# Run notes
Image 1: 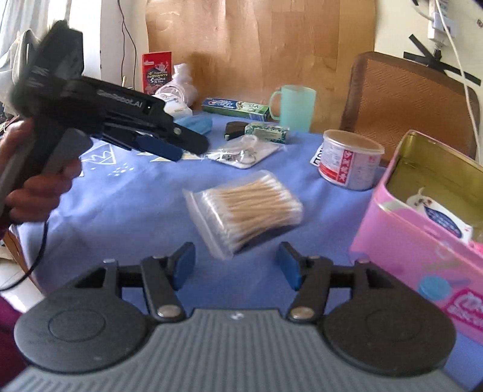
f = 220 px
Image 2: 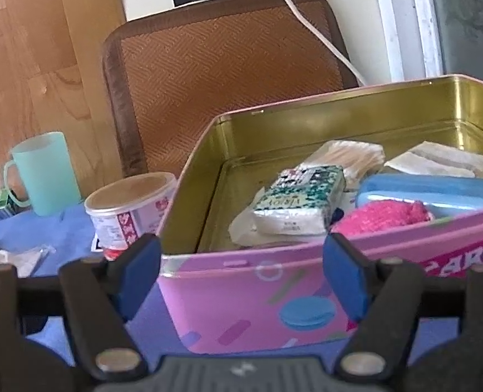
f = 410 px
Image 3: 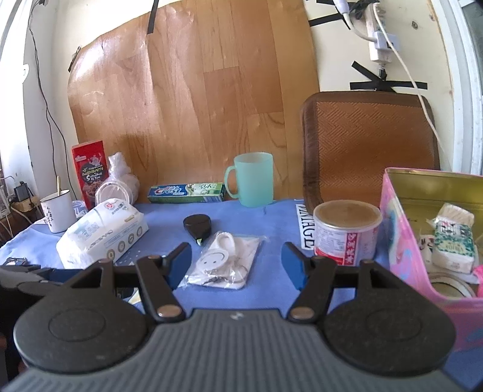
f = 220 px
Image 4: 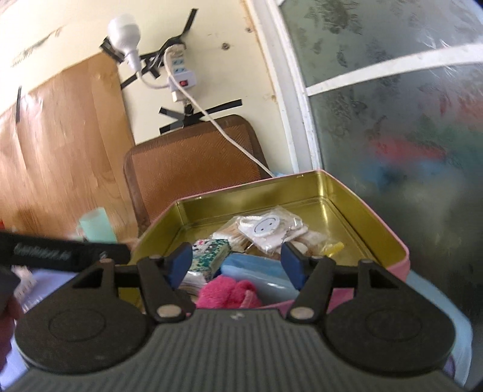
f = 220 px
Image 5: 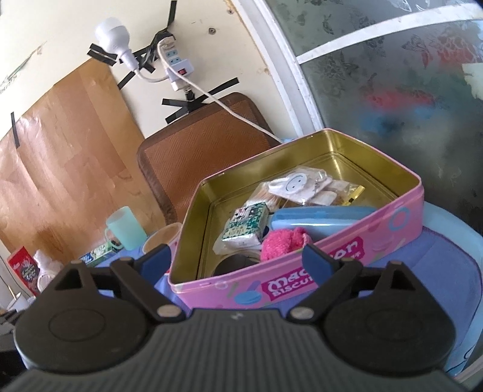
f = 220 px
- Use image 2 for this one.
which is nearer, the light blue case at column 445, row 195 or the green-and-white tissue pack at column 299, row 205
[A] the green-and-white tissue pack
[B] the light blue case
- [B]
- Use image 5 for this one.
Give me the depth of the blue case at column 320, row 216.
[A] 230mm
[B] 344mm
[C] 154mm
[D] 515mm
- [A]
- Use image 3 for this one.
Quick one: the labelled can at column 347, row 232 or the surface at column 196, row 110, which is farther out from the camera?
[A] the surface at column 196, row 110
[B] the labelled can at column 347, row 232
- [A]
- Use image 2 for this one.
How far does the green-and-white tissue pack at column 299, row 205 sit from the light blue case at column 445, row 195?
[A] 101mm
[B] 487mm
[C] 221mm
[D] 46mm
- [A]
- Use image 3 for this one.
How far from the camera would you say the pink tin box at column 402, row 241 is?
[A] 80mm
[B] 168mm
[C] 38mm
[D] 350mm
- [B]
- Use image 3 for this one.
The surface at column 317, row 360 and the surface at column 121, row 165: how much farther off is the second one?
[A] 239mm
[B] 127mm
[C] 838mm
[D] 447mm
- [D]
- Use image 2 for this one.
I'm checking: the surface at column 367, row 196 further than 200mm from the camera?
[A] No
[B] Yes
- [B]
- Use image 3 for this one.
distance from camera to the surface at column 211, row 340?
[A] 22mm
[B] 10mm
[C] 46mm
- [C]
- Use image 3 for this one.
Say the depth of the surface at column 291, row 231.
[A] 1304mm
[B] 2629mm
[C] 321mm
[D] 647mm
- [C]
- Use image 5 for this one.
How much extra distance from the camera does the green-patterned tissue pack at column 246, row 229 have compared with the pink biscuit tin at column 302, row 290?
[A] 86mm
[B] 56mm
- [A]
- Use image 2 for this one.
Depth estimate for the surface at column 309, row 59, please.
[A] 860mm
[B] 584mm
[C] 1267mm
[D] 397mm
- [B]
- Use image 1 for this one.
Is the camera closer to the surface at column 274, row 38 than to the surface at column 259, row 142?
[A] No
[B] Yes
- [A]
